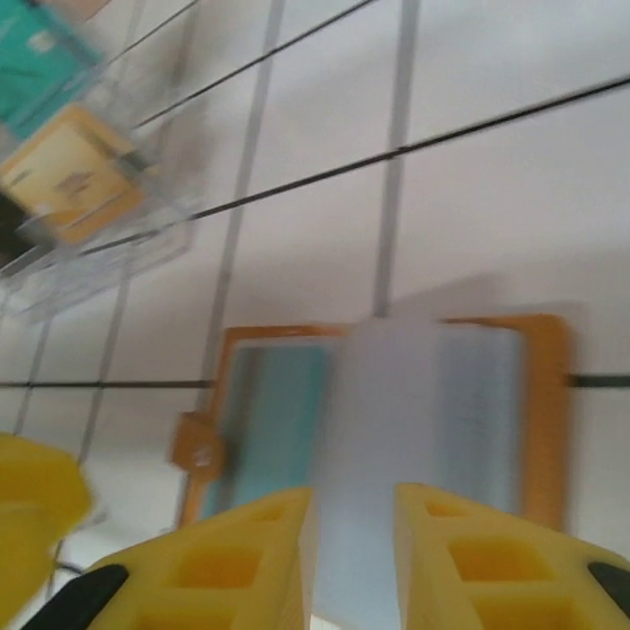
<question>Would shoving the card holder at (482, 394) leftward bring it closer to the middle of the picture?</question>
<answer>Yes.</answer>
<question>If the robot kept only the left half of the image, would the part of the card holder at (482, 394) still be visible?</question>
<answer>No.</answer>
